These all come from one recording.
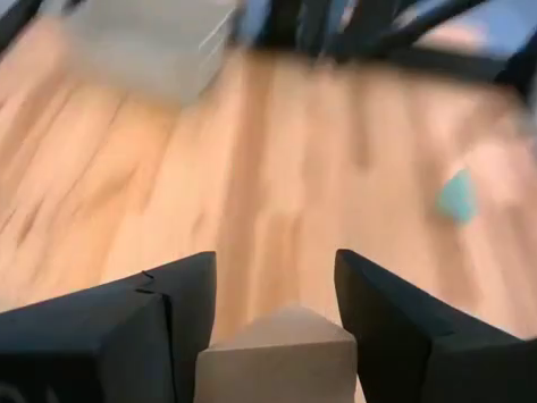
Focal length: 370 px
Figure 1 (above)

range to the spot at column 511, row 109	57.8 cm.
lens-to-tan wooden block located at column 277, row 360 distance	8.4 cm.
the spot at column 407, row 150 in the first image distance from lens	48.2 cm.
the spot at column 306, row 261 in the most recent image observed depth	35.8 cm.
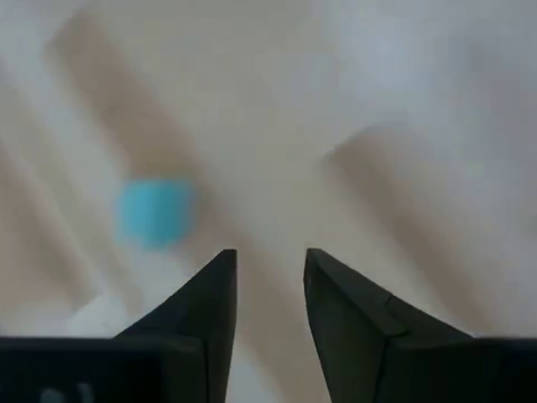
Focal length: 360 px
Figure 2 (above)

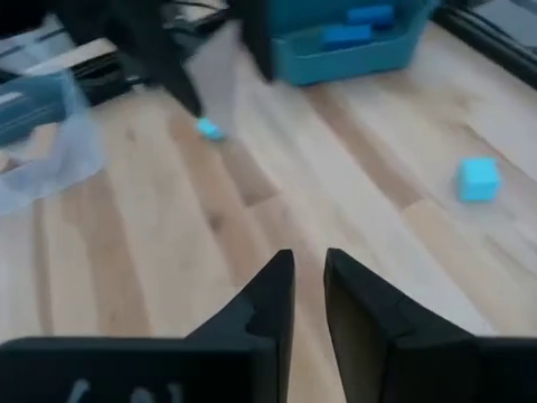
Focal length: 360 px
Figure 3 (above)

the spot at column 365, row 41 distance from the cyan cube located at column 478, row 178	23.8 cm.
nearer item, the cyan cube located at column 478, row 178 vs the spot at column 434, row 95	The cyan cube located at column 478, row 178.
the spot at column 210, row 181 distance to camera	42.1 cm.
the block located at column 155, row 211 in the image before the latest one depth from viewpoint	19.2 cm.
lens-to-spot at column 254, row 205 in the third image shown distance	39.2 cm.
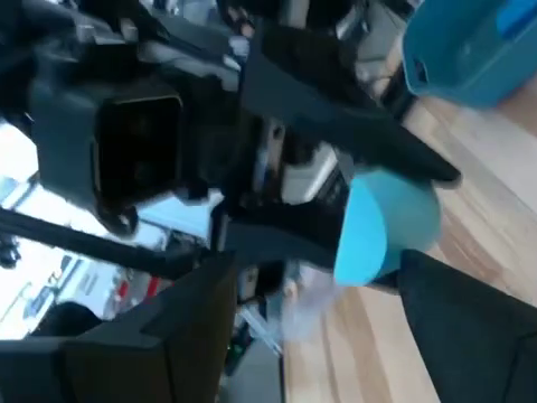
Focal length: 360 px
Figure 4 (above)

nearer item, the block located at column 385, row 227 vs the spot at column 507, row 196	The block located at column 385, row 227.
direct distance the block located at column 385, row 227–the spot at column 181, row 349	6.7 cm.
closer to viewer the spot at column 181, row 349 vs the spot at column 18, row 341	The spot at column 18, row 341.
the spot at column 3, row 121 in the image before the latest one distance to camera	49.4 cm.
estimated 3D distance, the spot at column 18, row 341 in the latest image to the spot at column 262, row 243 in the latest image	12.1 cm.
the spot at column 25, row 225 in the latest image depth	60.6 cm.
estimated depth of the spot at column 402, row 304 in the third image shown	7.0 cm.
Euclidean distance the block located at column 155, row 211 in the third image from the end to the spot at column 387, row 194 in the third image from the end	11.9 cm.
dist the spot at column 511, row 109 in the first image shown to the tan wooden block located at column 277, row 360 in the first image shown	63.5 cm.
